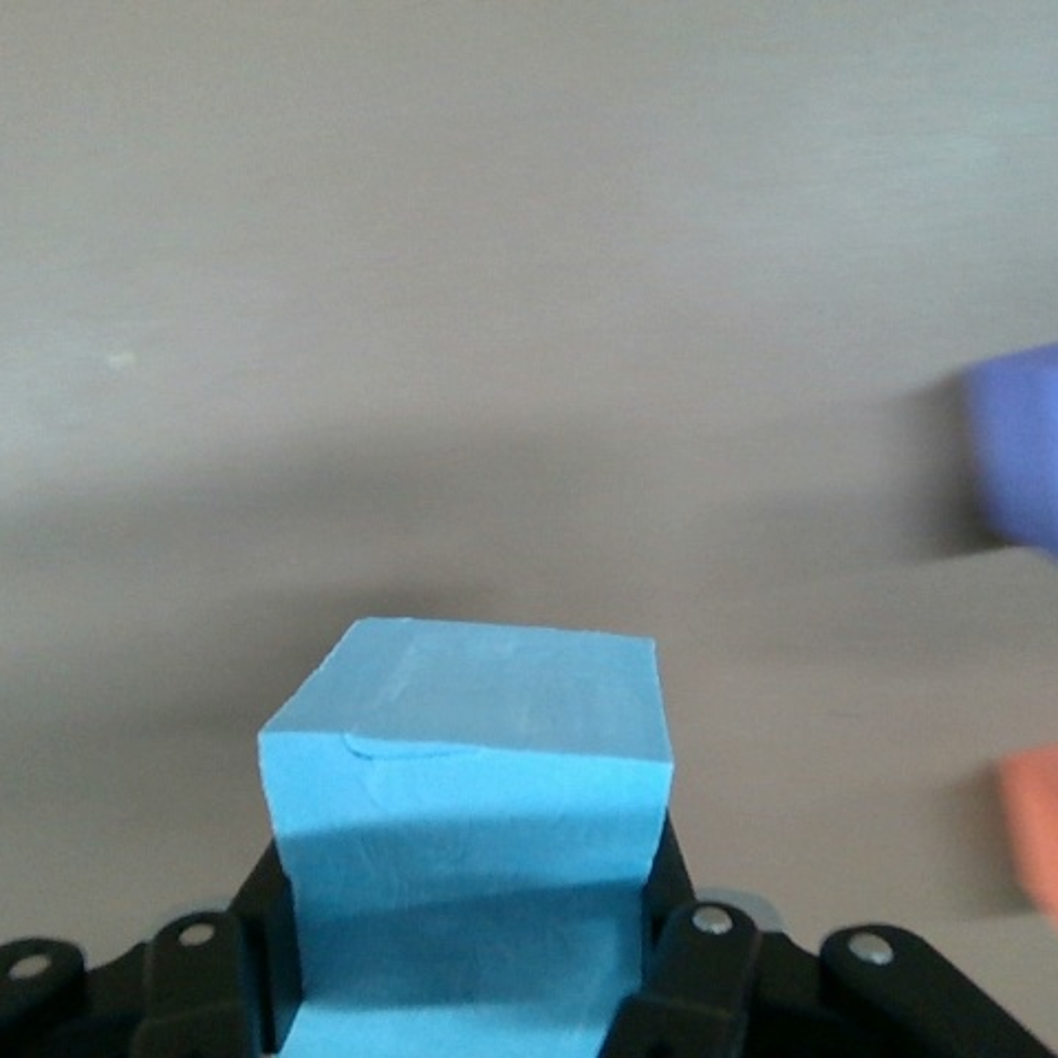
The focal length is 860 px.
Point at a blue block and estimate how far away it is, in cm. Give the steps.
Location: (468, 776)
Endpoints: (276, 838), (657, 838)
Size in pixels = 657 - 276 = 381 px
Physical size ~ 5.9 cm
Distance = focal length * physical size / size in pixels = 860 * 5.9 / 381 = 13.3 cm
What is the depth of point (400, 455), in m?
0.315
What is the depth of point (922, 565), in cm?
30.6
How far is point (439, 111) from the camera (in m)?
0.286
